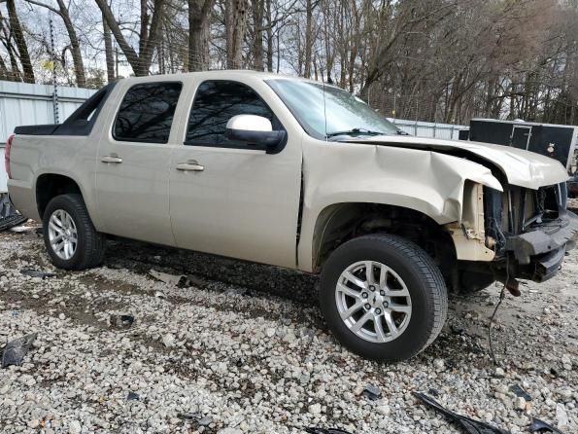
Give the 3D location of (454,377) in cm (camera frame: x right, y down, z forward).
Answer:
(102, 99, 292)

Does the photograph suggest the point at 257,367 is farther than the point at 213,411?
Yes

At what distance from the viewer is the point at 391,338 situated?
2.96 m

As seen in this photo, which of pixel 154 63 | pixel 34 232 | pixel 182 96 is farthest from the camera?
pixel 154 63

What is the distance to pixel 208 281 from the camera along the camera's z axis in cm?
454

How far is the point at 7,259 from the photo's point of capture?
17.2 ft

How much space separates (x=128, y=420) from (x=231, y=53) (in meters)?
9.93

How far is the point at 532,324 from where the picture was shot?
12.3ft

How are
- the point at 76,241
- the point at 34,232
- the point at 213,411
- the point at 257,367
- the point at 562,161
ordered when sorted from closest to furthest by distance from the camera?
the point at 213,411 → the point at 257,367 → the point at 76,241 → the point at 34,232 → the point at 562,161

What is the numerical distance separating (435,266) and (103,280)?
10.5ft

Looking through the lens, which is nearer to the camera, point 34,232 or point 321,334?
point 321,334

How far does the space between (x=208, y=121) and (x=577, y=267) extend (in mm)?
4486

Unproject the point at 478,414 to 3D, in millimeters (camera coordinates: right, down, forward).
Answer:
(1031, 1071, 2568)

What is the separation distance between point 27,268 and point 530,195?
478 cm

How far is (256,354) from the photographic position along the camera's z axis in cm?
316

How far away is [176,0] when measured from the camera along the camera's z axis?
19.8 m

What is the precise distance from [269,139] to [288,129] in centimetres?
17

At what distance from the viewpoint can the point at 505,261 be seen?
9.47ft

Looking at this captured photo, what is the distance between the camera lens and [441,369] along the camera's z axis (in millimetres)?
3009

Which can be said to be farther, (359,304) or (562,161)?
(562,161)

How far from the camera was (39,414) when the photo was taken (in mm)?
2491

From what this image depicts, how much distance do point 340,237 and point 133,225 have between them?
1.96 m

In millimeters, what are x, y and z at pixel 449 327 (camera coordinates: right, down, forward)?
(1235, 849, 3634)
